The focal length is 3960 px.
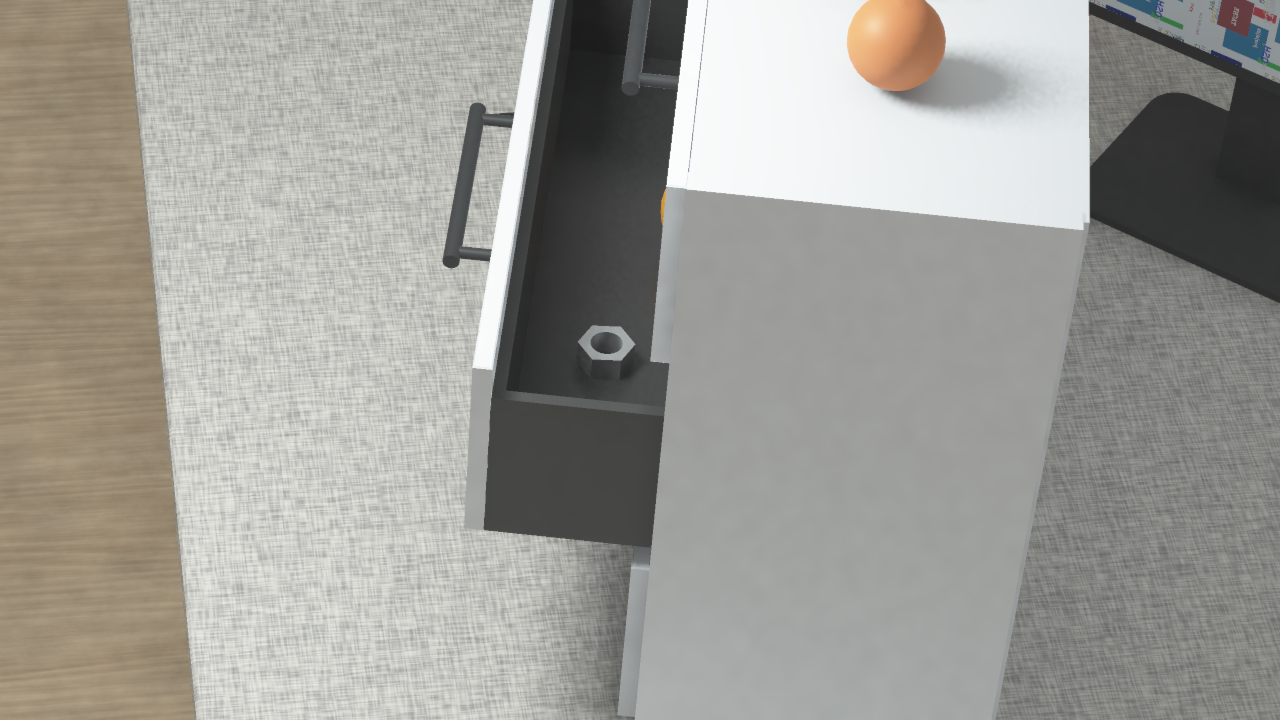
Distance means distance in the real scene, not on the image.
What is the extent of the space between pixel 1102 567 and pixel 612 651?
346mm

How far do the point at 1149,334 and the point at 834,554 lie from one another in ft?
1.815

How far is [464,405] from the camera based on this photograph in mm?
2761

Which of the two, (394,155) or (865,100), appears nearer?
(865,100)

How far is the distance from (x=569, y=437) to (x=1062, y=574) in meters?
0.457

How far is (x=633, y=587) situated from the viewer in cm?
245.5

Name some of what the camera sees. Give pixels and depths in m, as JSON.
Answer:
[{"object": "ball", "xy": [896, 43], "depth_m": 2.243}]

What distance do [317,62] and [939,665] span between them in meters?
0.836

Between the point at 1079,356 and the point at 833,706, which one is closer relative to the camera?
the point at 833,706

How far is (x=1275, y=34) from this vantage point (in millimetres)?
2864

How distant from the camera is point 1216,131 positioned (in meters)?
3.025

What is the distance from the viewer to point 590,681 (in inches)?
101.50

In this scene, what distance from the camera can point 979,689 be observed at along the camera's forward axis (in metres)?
2.459

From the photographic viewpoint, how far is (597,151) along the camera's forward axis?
2.704 meters

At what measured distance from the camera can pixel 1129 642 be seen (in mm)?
2636

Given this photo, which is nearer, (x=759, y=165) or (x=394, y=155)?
(x=759, y=165)

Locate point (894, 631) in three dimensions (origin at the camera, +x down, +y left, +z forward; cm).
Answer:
(16.6, -15.6, 243.0)

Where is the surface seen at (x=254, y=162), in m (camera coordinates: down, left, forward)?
(-0.146, 0.286, 2.938)
